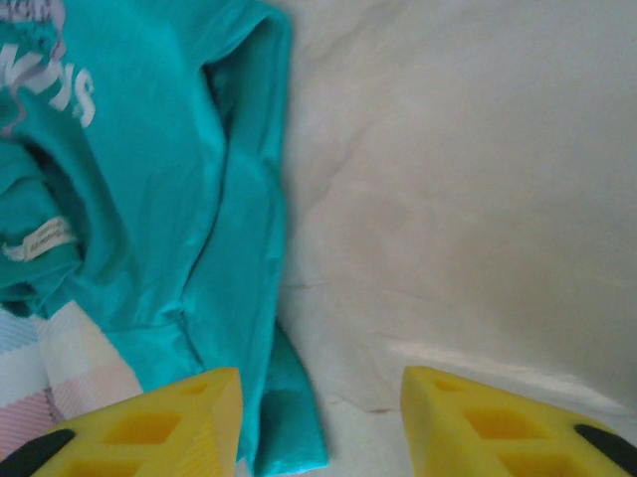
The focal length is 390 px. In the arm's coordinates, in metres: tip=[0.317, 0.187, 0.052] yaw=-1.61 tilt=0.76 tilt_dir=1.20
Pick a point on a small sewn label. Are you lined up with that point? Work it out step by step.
Small sewn label: at (40, 238)
Where the gripper would land, going straight down: (409, 326)
Offset right in the image ≈ -0.210 m
Offset up in the image ≈ 0.007 m
Image right, in the arm's axes = (cos(yaw), sin(yaw)) = (cos(-1.61), sin(-1.61)) = (-0.039, -0.999)
Image up, in the arm's axes = (-sin(yaw), cos(yaw)) = (0.999, -0.039)
Move = offset right × image right + offset up × image up = -0.210 × (-0.039, -0.999) + 0.007 × (0.999, -0.039) = (0.015, 0.210) m
Goal = tip + move = (0.317, 0.187) + (0.015, 0.210) = (0.332, 0.397) m
Distance to move = √(0.015² + 0.210²) = 0.211 m
Lined up (within 0.02 m)? 0.211 ≥ 0.02, so no
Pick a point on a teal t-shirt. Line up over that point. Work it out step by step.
Teal t-shirt: at (169, 199)
Where the gripper would land, going straight down: (409, 326)
Offset right in the image ≈ -0.136 m
Offset up in the image ≈ 0.031 m
Image right, in the arm's axes = (cos(yaw), sin(yaw)) = (cos(-1.61), sin(-1.61)) = (-0.039, -0.999)
Image up, in the arm's axes = (-sin(yaw), cos(yaw)) = (0.999, -0.039)
Move = offset right × image right + offset up × image up = -0.136 × (-0.039, -0.999) + 0.031 × (0.999, -0.039) = (0.036, 0.135) m
Goal = tip + move = (0.317, 0.187) + (0.036, 0.135) = (0.353, 0.322) m
Distance to move = √(0.036² + 0.135²) = 0.140 m
Lined up before moving (within 0.02 m)? 0.140 ≥ 0.02, so no
